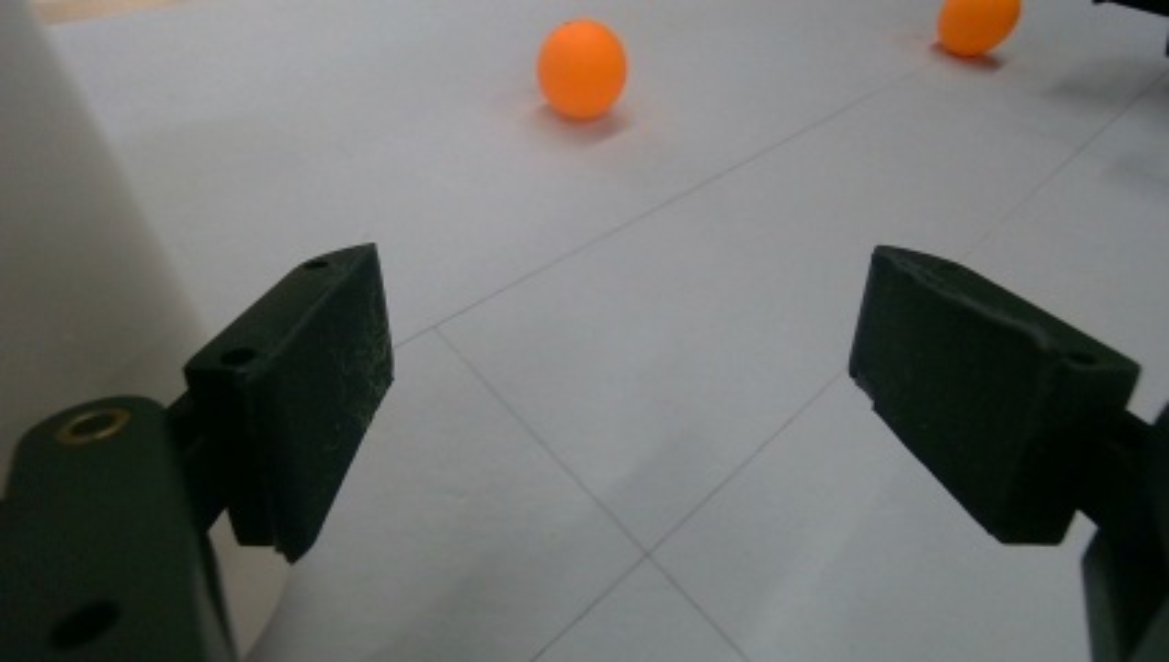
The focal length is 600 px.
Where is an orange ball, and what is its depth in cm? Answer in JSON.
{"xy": [583, 53], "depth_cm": 24.8}
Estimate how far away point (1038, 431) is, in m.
0.070
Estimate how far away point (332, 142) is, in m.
0.248
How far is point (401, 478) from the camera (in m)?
0.148
